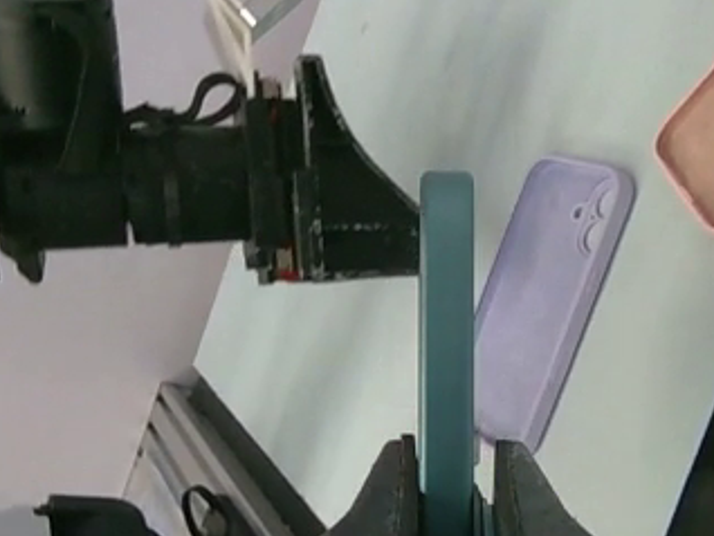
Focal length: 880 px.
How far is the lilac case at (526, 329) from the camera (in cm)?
45.4
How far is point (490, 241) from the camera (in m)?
0.497
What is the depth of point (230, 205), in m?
0.405
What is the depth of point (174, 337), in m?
0.843
